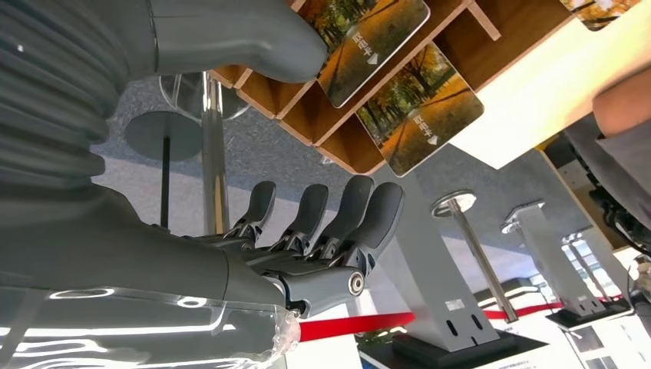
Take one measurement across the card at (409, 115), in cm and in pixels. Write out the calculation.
True size ≈ 5.2 cm
Opposite edges: (375, 143), (460, 75)
Size in the image = √((460 - 375)² + (143 - 75)²) = 109 px
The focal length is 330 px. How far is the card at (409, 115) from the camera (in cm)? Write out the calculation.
Distance = focal length × true size / size in the image = 330 × 5.2 / 109 = 15.7 cm
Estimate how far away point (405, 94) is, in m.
0.167
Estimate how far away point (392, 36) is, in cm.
13.3
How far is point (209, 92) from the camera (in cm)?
108.5
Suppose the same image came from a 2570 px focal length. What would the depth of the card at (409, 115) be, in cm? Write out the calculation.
Distance = focal length × true size / size in the image = 2570 × 5.2 / 109 = 122.6 cm
